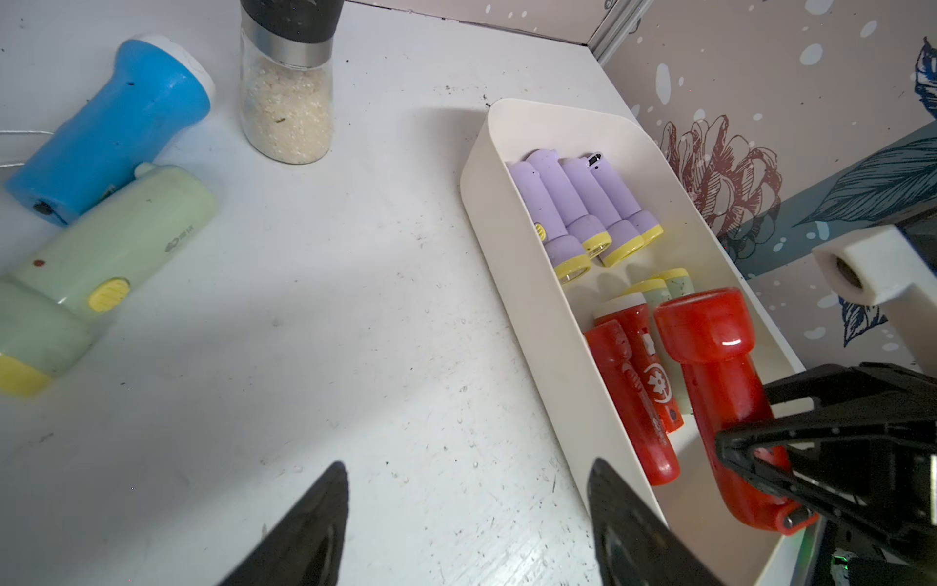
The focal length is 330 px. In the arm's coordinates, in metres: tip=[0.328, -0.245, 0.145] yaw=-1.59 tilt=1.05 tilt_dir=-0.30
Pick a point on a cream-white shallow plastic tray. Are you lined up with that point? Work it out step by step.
Cream-white shallow plastic tray: pixel (548, 310)
Going straight down, the gripper lands at: (371, 480)
Offset right in the image ≈ 0.097 m
Offset up in the image ≈ 0.099 m
Image right, in the arm's axes = (cos(yaw), sin(yaw)) = (cos(-1.59), sin(-1.59)) = (-0.019, -1.000)
Image up, in the arm's axes = (-sin(yaw), cos(yaw)) = (1.000, -0.019)
Move = offset right · image right + offset up · image up = 0.097 · (-0.019, -1.000) + 0.099 · (1.000, -0.019) = (0.097, -0.099) m
Target = tip + move = (0.328, -0.245) + (0.097, -0.099) = (0.425, -0.344) m
Distance to move = √(0.097² + (-0.099)²) = 0.139 m
Lined up (within 0.02 m)? 0.139 ≥ 0.02, so no
